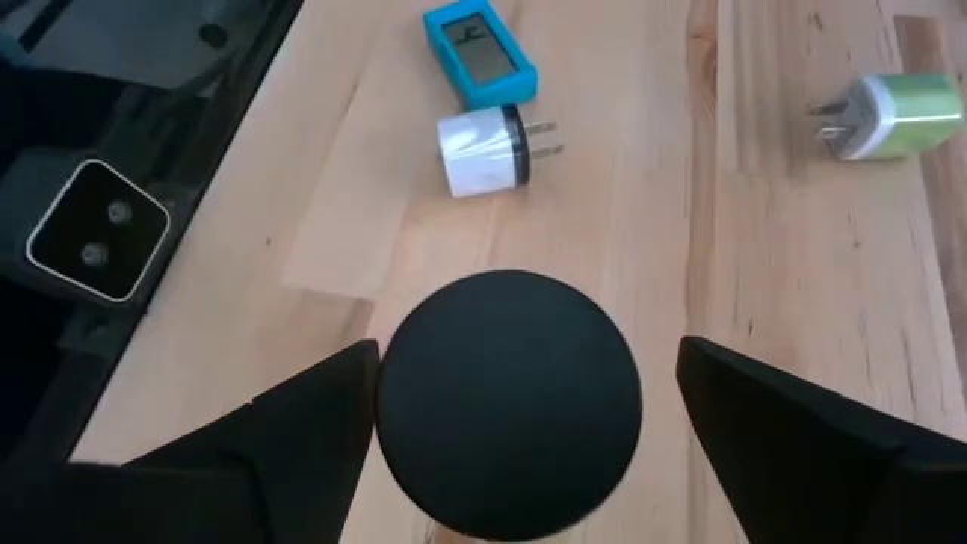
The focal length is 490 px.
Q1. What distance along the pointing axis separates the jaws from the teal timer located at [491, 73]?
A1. Approximately 15.4 centimeters

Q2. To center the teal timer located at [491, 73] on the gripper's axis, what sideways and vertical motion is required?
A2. Left by 1.2 centimeters, up by 6.3 centimeters

